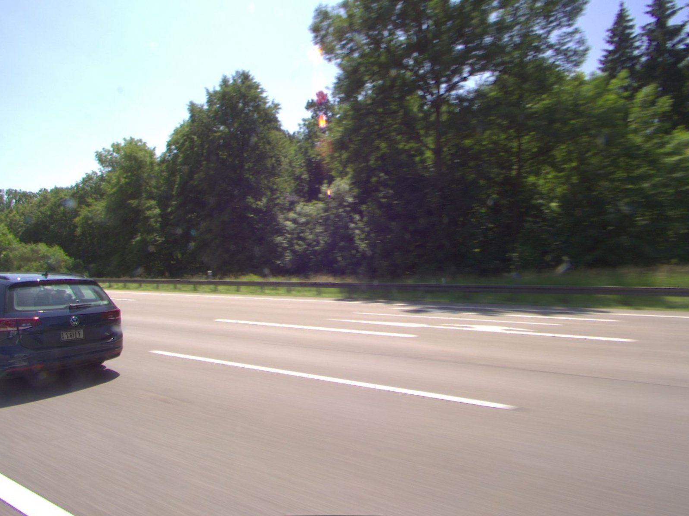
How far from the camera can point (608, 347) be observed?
8.10 meters

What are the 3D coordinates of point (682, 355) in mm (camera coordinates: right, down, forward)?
(5813, 1616, 7434)

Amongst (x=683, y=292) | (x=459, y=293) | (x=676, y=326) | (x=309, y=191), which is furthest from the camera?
(x=309, y=191)

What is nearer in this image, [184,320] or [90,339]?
[90,339]

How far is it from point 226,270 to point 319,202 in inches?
456

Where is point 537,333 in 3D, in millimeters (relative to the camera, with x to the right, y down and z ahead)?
(4494, 1683, 9975)

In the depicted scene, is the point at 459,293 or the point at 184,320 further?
the point at 459,293

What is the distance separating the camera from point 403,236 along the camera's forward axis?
100 ft

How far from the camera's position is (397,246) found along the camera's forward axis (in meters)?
30.5

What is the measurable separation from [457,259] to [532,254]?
17.1 ft

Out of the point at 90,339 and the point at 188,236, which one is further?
the point at 188,236

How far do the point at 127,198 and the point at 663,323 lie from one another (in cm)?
5088

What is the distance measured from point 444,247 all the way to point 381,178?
7.18m

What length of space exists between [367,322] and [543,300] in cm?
956

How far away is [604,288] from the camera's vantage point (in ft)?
52.9

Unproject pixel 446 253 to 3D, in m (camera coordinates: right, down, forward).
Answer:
(7.16, -0.27, 30.00)

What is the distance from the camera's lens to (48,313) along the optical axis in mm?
4284

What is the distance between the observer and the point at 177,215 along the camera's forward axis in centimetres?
4463

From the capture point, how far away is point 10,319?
4.44 metres

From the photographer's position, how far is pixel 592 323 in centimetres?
1156

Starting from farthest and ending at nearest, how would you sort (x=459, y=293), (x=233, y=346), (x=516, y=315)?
1. (x=459, y=293)
2. (x=516, y=315)
3. (x=233, y=346)

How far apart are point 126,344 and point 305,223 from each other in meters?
32.8

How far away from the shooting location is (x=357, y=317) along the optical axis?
12760 millimetres
